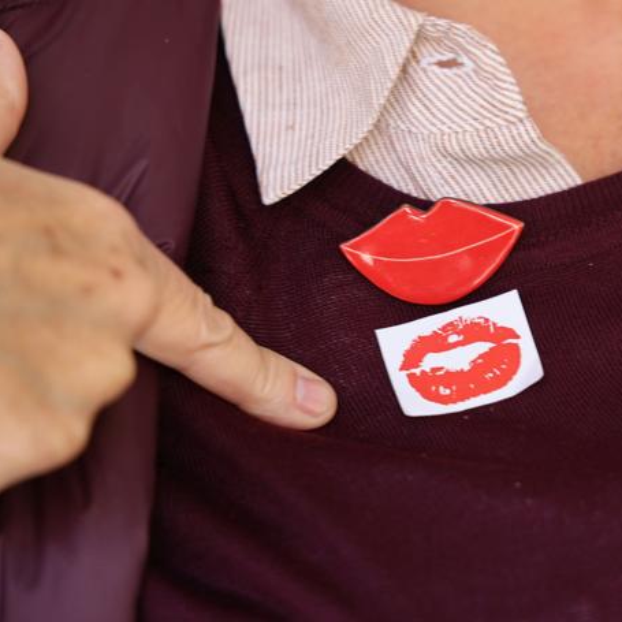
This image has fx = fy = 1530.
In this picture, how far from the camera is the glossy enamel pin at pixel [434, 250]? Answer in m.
The glossy enamel pin at pixel [434, 250] is at a depth of 0.419 metres.

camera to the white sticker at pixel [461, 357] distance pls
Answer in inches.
The distance from the camera to the white sticker at pixel [461, 357] is 16.3 inches.

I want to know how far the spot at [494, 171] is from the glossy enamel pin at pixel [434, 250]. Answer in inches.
The distance from the spot at [494, 171] to the glossy enamel pin at pixel [434, 250] is 1.3 inches.

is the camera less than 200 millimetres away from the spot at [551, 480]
No

